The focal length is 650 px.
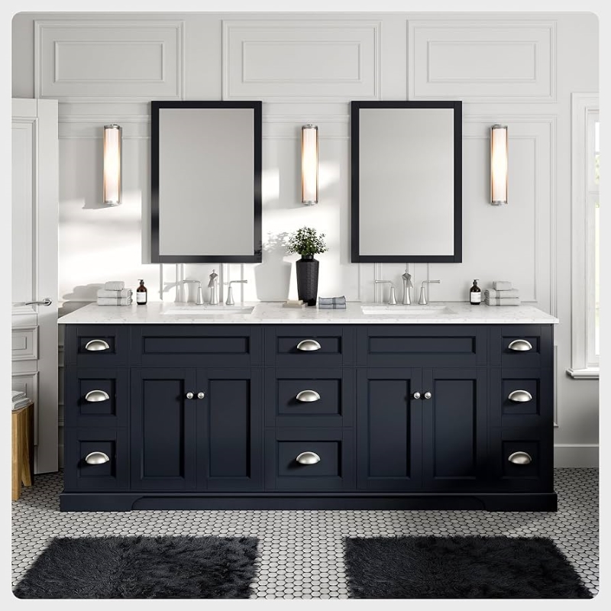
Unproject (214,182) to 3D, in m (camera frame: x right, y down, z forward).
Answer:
(-0.53, -0.71, 3.78)

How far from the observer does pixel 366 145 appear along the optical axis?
148 inches

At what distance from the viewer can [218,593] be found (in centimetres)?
243

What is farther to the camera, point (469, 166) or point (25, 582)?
point (469, 166)

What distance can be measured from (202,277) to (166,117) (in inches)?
37.4

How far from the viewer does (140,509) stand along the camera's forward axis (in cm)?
324

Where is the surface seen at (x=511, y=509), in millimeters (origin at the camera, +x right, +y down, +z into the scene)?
(1027, 1016, 3240)

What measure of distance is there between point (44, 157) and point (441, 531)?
291 cm

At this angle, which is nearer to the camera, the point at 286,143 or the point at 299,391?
the point at 299,391

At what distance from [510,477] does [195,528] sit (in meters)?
1.56

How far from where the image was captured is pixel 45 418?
379 cm

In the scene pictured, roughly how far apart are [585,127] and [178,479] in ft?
9.92

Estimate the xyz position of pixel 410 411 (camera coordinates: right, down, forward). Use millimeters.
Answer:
(521, 525, 3223)

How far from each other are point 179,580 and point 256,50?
9.31 ft

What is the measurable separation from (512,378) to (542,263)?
951mm

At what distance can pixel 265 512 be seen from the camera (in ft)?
10.6

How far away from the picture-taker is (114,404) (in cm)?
323

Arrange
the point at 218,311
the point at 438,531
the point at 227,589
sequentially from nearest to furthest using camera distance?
1. the point at 227,589
2. the point at 438,531
3. the point at 218,311

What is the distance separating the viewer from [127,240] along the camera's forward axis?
3844mm

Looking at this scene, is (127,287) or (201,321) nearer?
(201,321)

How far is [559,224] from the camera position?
12.6 ft

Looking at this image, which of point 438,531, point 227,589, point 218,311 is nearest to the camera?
point 227,589

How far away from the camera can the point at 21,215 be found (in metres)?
3.70
